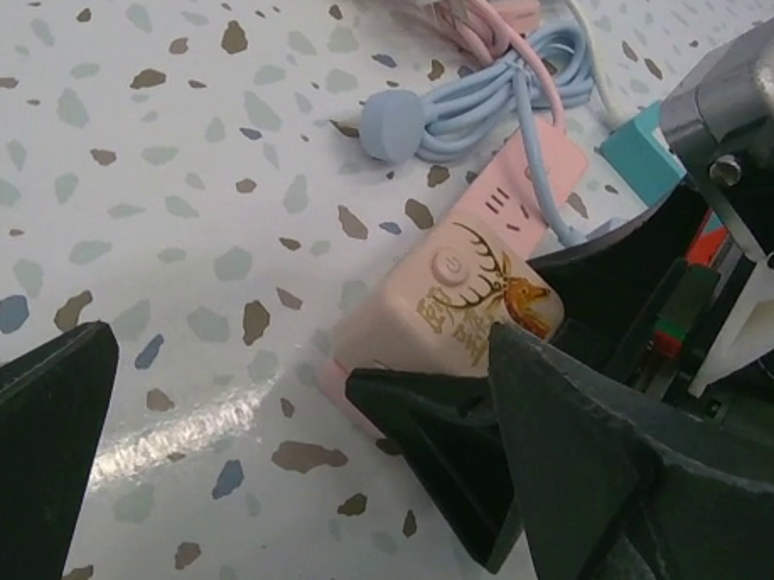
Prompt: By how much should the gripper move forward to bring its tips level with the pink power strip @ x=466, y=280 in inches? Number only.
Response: 2.6

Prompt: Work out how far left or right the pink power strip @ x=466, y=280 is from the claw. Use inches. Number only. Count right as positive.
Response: 2.2

